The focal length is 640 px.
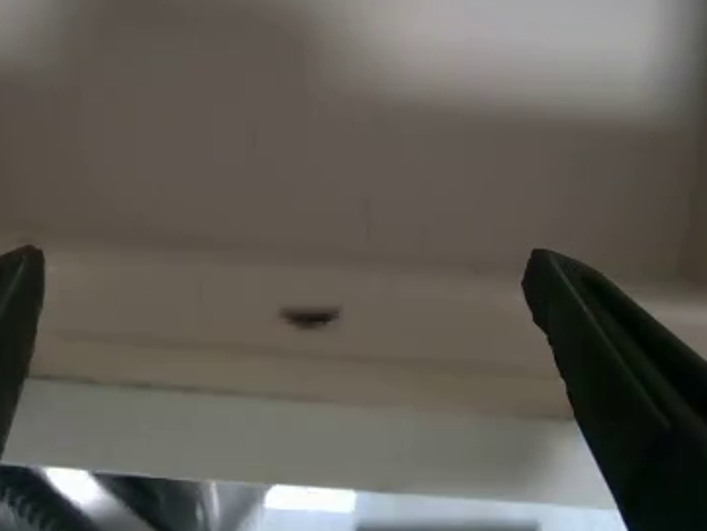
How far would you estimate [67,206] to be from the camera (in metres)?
0.263

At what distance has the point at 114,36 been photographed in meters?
0.263

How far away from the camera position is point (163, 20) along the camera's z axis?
0.875ft

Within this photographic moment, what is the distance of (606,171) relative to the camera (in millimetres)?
286

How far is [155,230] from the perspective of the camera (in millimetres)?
267

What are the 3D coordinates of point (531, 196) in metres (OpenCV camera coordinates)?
(0.071, -0.028, 0.279)

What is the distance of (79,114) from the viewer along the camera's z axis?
259 millimetres

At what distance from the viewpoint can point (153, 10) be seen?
267 millimetres

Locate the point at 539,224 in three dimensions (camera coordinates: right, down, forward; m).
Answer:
(0.074, -0.016, 0.278)

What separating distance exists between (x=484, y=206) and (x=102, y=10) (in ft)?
0.598

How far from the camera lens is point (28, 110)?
0.257m

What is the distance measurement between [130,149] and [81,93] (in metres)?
0.032

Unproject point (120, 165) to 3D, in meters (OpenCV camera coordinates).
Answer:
(-0.099, -0.043, 0.262)

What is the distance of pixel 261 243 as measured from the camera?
26.9 centimetres
